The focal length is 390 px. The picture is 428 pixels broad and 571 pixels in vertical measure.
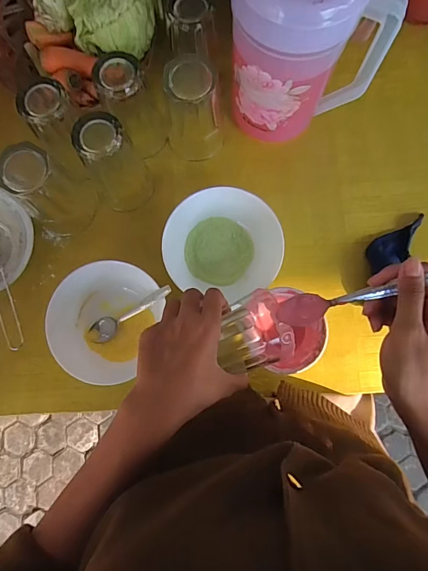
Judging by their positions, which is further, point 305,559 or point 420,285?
point 420,285

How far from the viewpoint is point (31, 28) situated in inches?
20.64

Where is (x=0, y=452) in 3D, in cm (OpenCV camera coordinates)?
(-68.9, 53.7, 125.0)

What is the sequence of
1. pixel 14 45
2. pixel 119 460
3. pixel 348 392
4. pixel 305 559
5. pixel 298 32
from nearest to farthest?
pixel 305 559 < pixel 119 460 < pixel 298 32 < pixel 348 392 < pixel 14 45

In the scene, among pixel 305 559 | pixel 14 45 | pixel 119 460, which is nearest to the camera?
pixel 305 559

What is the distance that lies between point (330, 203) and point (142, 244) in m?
0.27

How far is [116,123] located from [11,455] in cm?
123.1

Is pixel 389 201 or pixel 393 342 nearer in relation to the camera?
pixel 393 342

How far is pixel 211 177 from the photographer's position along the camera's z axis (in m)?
0.54

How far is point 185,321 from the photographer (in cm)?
34.0

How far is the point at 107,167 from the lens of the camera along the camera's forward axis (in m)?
0.51

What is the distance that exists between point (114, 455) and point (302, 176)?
16.38 inches

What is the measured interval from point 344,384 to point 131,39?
0.53 m

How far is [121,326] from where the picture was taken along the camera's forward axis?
0.50m

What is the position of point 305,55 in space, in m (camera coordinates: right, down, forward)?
(0.090, -0.225, 0.380)

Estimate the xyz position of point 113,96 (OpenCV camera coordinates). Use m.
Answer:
(-0.114, -0.215, 0.440)

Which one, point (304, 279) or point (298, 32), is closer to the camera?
point (298, 32)

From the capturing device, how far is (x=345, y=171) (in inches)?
21.19

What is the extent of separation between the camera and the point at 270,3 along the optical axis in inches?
13.94

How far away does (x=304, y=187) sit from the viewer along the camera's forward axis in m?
0.53

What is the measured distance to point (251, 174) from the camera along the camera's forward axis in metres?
0.54

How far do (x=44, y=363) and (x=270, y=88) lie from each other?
431mm

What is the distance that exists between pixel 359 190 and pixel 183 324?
1.129 ft
